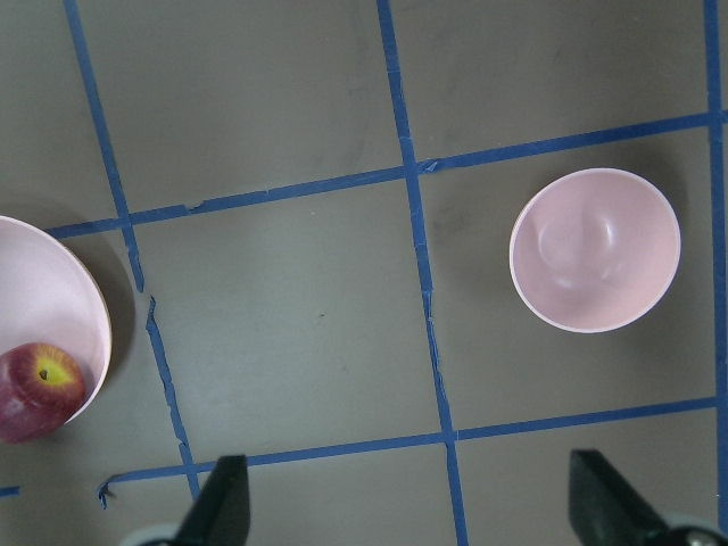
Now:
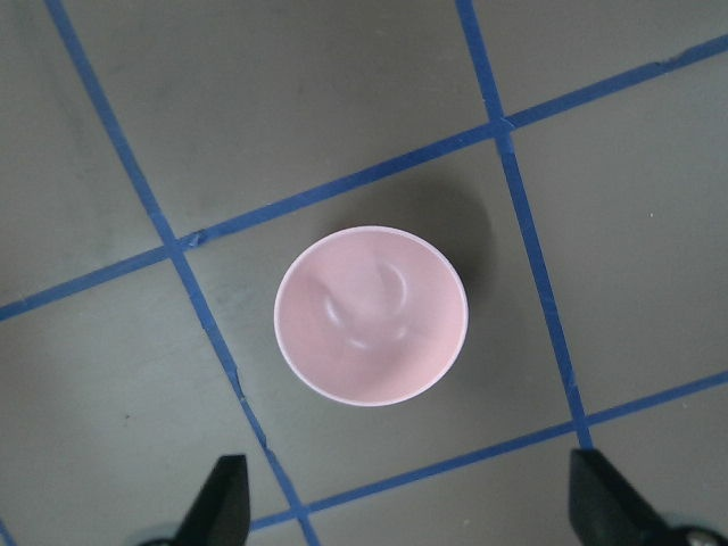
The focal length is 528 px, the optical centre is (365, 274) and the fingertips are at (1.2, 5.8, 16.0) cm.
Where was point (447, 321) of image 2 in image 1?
[651, 271]
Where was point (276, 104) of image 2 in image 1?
[534, 62]
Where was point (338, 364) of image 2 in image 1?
[535, 296]
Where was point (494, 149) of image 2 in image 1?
[706, 136]
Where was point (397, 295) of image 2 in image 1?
[599, 246]
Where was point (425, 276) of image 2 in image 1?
[638, 229]
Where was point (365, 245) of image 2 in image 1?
[592, 191]
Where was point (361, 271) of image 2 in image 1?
[571, 219]
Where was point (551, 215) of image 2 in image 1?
out of view
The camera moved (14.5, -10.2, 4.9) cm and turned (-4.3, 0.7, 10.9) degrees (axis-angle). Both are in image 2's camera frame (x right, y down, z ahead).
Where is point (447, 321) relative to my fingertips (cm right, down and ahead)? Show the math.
Same point in image 1: (651, 271)
Lens distortion: small
With the camera's turn undone = (651, 271) rotated by (4.3, -0.7, -10.9) degrees = (635, 178)
Shift in x = 635 - 447 = 188 px
Pixels from centre = 635 - 365 = 270 px
Depth = (focal length · move right - pixels from centre · move ahead) / shift = (528 · 14.5 - 270 · 4.9) / 188 = (7656 - 1323) / 188 = 6333 / 188 = 33.7 cm
Right of the camera = (x - centre x) · depth / focal length = (447 - 365) · 33.7 / 528 = 5.2 cm
Down from the camera = (y - centre y) · depth / focal length = (321 - 274) · 33.7 / 528 = 3.0 cm
From the fingertips = (right, down, depth) - fingertips = (5.2, 3.0, 33.7) - (1.2, 5.8, 16.0) = (4.0, -2.8, 17.7) cm
Between the fingers? no
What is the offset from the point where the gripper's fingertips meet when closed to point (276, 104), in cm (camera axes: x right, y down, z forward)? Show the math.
Same point in image 1: (534, 62)
Lens distortion: small
With the camera's turn undone = (534, 62) rotated by (4.3, -0.7, -10.9) degrees = (485, -13)
Shift in x = 485 - 276 = 209 px
Pixels from centre = 485 - 365 = 120 px
Depth = (focal length · move right - pixels from centre · move ahead) / shift = (528 · 14.5 - 120 · 4.9) / 209 = (7656 - 588) / 209 = 7068 / 209 = 33.8 cm
Right of the camera = (x - centre x) · depth / focal length = (276 - 365) · 33.8 / 528 = -5.7 cm
Down from the camera = (y - centre y) · depth / focal length = (104 - 274) · 33.8 / 528 = -10.9 cm
From the fingertips = (right, down, depth) - fingertips = (-5.7, -10.9, 33.8) - (1.2, 5.8, 16.0) = (-6.9, -16.7, 17.8) cm
Between the fingers? no
